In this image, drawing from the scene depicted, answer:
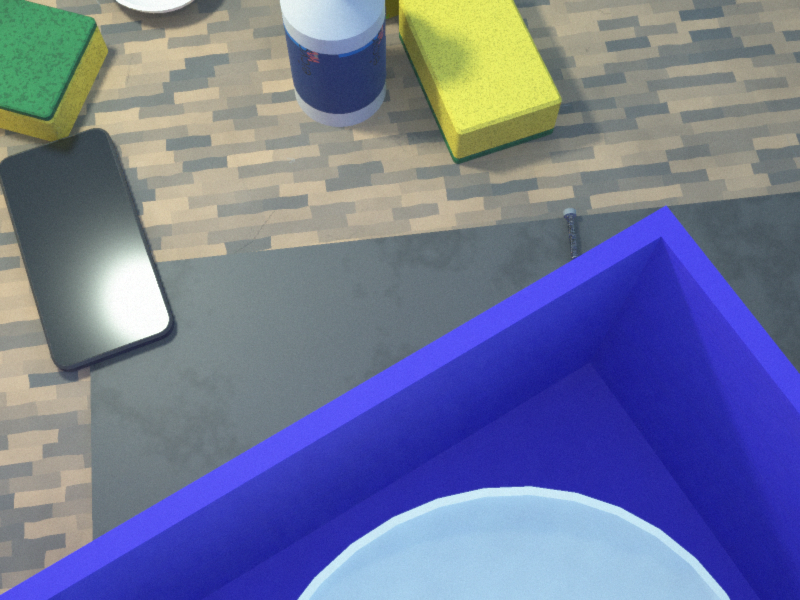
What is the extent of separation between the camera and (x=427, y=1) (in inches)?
24.83

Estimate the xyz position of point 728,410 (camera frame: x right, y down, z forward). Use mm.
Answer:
(144, 49, 452)

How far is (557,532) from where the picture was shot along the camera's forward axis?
407mm

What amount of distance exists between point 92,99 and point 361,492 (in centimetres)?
30.9

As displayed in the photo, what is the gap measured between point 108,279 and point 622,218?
304 millimetres

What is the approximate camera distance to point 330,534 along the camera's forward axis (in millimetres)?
545

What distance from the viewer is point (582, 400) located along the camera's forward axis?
0.572 meters

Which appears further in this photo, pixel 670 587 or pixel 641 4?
pixel 641 4

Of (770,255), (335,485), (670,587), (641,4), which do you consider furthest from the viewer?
(641,4)

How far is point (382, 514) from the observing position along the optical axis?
549 millimetres

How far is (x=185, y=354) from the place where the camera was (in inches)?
23.00

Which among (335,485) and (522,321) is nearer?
(522,321)

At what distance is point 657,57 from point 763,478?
313 millimetres

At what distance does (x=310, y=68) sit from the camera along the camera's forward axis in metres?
0.589

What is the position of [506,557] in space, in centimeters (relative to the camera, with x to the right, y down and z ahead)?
(4.3, 10.5, 42.0)

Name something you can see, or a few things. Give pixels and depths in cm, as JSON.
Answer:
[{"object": "bolt", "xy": [571, 230], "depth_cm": 60.8}, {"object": "sponge", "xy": [478, 74], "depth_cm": 61.2}]

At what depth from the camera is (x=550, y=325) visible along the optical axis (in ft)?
1.474

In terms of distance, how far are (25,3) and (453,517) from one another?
438mm
